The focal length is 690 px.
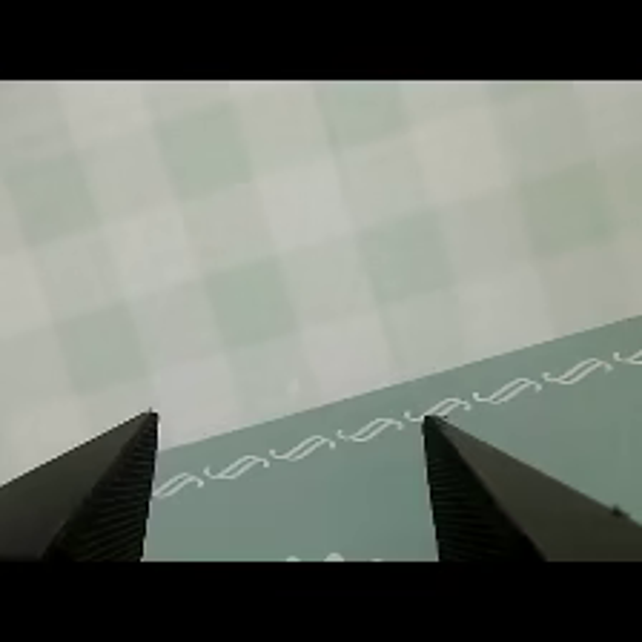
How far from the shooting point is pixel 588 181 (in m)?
0.33

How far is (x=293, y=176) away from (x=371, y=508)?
0.17 m

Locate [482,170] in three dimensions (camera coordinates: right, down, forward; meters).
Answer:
(0.088, -0.077, 0.328)

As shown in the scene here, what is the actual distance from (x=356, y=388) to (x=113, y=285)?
0.427 ft

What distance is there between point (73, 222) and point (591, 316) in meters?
0.26

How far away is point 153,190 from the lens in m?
0.33

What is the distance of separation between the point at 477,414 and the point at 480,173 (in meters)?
0.12

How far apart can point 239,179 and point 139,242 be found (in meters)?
0.06

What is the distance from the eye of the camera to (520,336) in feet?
1.10

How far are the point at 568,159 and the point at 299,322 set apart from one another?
15.0cm

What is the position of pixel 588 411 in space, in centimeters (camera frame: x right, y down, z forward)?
(14.2, 3.9, 33.8)

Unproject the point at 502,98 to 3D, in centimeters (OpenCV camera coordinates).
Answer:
(9.6, -11.0, 32.4)

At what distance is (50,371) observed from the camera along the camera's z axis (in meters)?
0.34

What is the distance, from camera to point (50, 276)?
0.34 meters

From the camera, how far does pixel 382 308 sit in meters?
0.34

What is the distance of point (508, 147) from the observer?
327mm

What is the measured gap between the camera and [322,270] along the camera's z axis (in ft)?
1.10

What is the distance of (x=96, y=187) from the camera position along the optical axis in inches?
13.18
